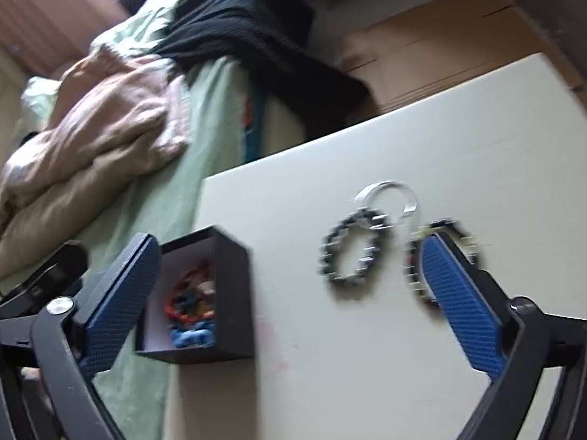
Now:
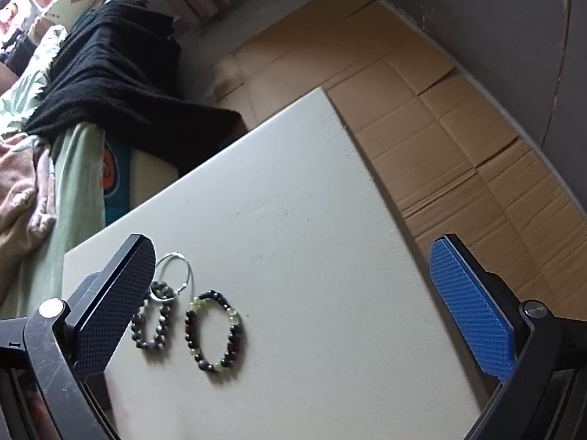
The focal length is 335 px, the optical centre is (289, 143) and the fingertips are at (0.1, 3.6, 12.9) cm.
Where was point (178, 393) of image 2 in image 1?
[378, 334]
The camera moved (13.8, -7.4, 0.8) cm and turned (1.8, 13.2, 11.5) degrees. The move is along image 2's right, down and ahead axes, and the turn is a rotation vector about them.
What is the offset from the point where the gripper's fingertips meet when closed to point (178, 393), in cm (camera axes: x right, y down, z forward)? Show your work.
Same point in image 1: (378, 334)
Lens distortion: too large to triangulate
Estimated depth ≈ 21.3 cm
Right of the camera ≈ -9.3 cm
Down from the camera ≈ 21.2 cm
Offset = (right, down, depth) - fingertips = (-9.3, 21.2, 21.3) - (0.1, 3.6, 12.9) = (-9.4, 17.6, 8.4) cm
Is that point where the fingertips would close? no
